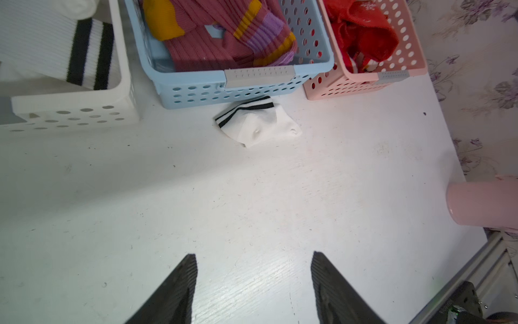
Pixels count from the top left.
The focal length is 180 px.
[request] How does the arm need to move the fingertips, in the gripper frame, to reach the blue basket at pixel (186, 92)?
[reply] Travel 73 millimeters to the left, 61 millimeters up and 137 millimeters forward.
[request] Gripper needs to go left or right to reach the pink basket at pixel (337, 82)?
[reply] Right, no doubt.
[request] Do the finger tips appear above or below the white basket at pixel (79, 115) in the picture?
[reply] In the picture, the finger tips are below the white basket at pixel (79, 115).
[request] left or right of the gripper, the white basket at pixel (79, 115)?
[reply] Left, judging by the image.
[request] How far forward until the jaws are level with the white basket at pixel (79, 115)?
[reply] Around 91 millimeters forward.
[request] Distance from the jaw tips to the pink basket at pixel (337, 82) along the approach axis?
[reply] 205 millimeters along the approach axis.
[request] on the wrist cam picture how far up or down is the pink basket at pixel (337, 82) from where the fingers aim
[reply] Looks like 64 millimeters up.
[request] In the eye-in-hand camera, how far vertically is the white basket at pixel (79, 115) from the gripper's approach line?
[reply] Move 50 millimeters up.
